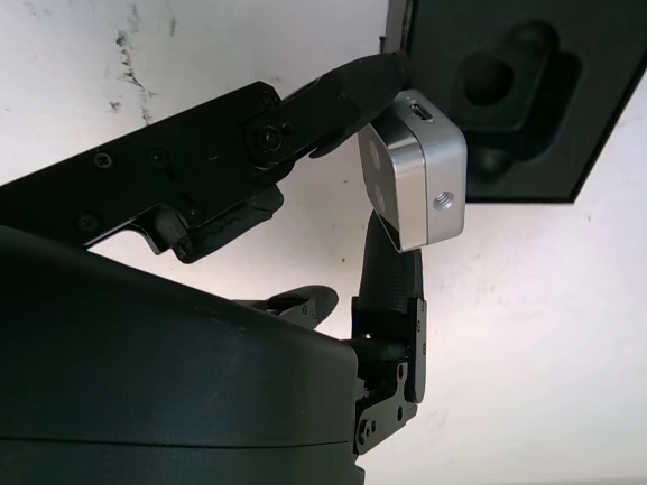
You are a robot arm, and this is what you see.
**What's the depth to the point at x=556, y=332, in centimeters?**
33.6cm.

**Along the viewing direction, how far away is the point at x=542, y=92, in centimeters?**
16.0cm.

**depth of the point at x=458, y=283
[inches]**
11.4in.

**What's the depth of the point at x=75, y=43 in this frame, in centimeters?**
17.4cm.

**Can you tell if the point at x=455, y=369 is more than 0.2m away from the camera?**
Yes.

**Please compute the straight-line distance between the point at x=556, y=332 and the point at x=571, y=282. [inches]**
2.4in.

